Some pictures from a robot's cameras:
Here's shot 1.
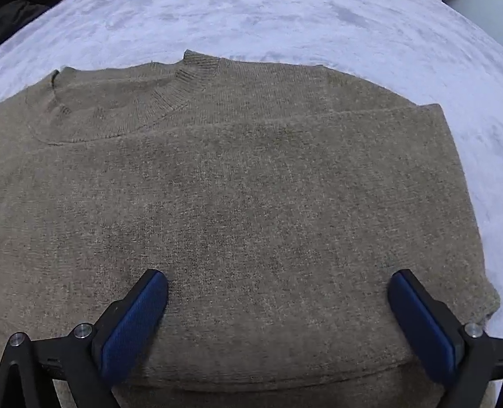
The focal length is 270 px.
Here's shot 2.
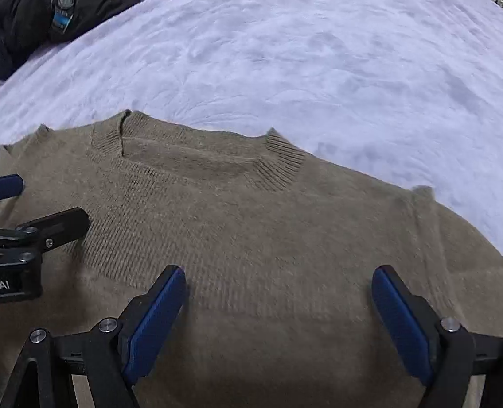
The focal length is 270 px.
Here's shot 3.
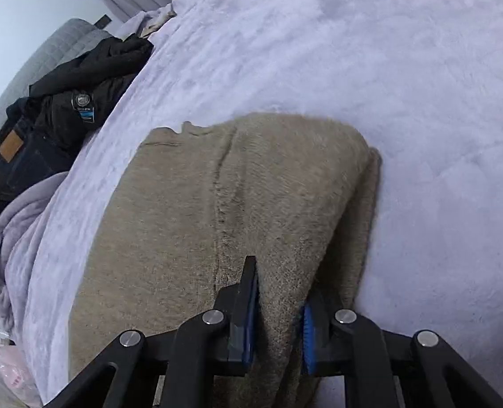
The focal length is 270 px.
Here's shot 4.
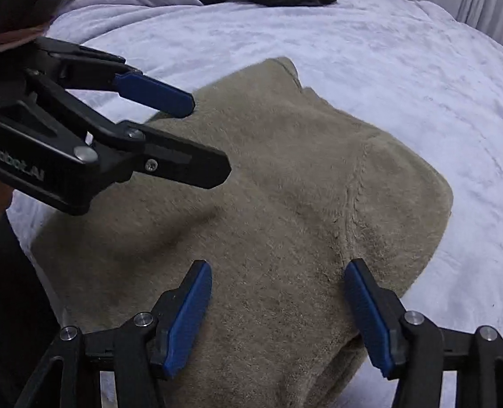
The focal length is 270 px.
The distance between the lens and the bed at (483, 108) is 312 mm.
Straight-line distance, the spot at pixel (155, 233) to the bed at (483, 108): 504 mm.
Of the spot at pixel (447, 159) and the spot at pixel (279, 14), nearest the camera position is the spot at pixel (447, 159).
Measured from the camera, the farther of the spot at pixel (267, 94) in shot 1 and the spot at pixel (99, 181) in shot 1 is the spot at pixel (267, 94) in shot 1.
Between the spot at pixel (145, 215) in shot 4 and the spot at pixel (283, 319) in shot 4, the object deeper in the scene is the spot at pixel (145, 215) in shot 4.
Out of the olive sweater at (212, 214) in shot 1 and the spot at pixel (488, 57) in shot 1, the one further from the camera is the spot at pixel (488, 57) in shot 1.
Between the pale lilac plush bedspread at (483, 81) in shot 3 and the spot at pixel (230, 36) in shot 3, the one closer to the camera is the pale lilac plush bedspread at (483, 81) in shot 3.
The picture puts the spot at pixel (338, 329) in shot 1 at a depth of 94 mm.
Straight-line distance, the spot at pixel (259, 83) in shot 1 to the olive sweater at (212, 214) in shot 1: 100 mm.
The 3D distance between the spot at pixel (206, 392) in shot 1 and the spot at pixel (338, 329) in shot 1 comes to 57 mm.
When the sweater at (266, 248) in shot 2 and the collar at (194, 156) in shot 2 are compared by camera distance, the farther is the collar.
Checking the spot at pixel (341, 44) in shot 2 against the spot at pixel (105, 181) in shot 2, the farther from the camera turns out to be the spot at pixel (341, 44) in shot 2.
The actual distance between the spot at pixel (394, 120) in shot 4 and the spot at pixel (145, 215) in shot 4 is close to 288 mm.
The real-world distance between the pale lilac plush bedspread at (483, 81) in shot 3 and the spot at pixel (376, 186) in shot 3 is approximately 93 mm.
